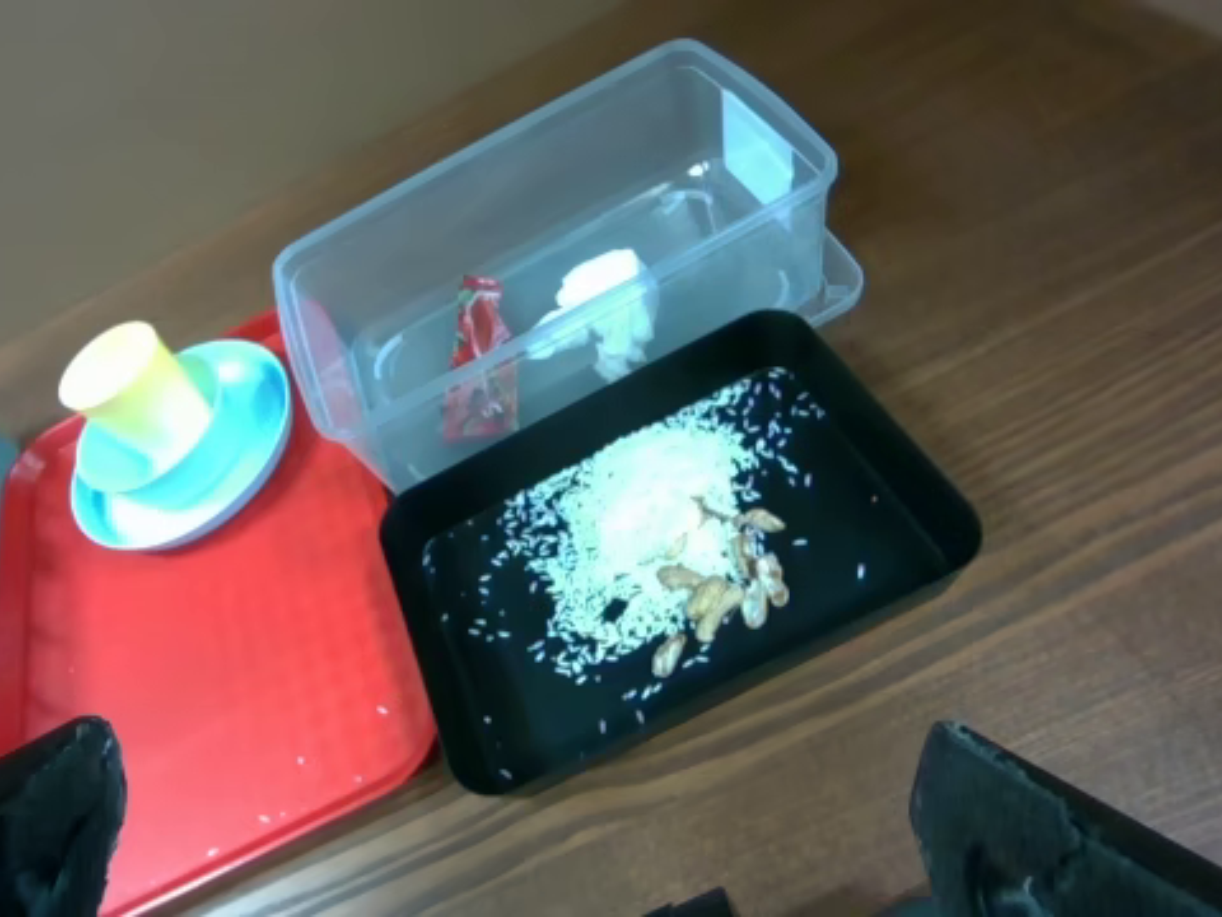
Question: Say the black tray at pixel 884,518 is blown leftward. Does it drift toward the edge or the middle of the image?
Answer: The middle

Question: Say someone nudges the black tray at pixel 884,518 straight toward the middle of the picture. Would it slide left or right?
Answer: Left

